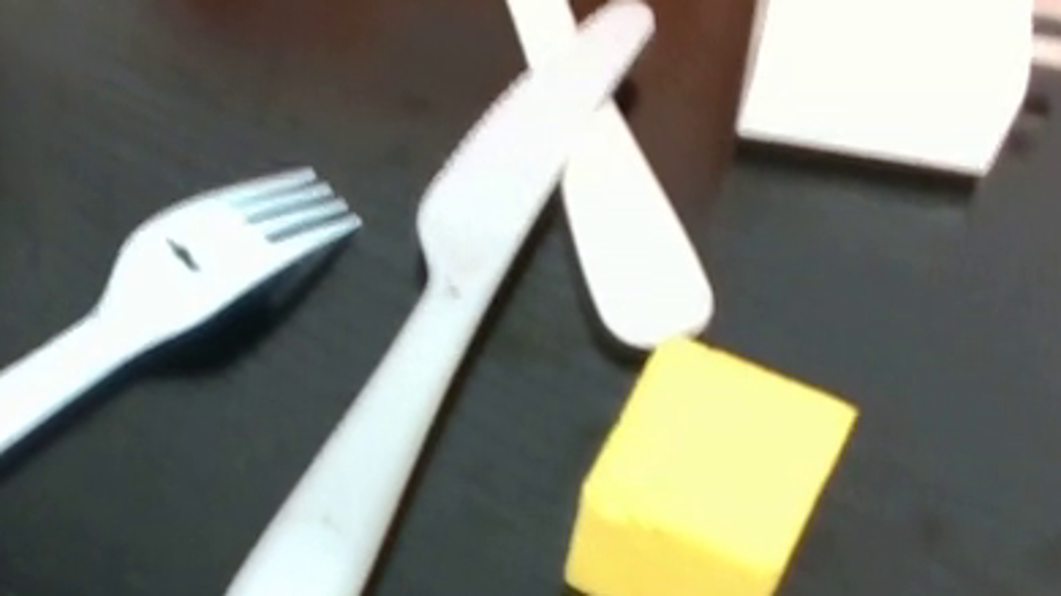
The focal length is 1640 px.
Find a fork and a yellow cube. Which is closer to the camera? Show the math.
Fork: at (197, 257), depth ≈ 32.0 cm
Yellow cube: at (716, 461), depth ≈ 27.1 cm
Depths: 27.1 < 32.0
Closer to the camera: yellow cube
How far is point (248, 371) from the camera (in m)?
0.319
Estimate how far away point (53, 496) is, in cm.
30.7
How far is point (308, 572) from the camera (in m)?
0.298
